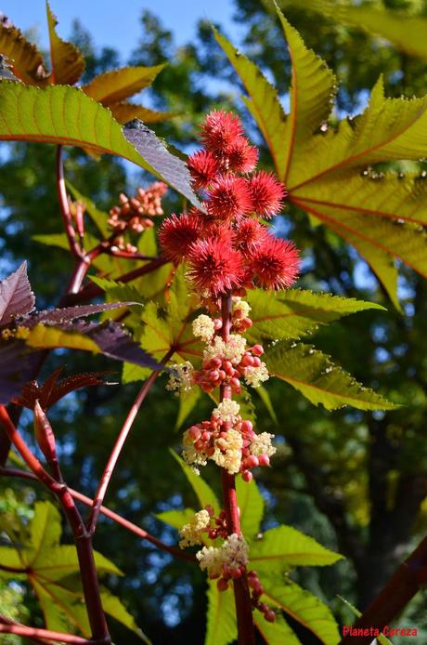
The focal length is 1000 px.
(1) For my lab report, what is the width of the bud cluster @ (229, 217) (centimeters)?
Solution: Around 4.8 centimetres.
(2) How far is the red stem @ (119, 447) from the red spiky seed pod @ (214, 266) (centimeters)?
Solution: Around 8.3 centimetres.
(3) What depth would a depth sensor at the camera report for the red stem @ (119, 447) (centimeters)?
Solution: Around 39.5 centimetres.
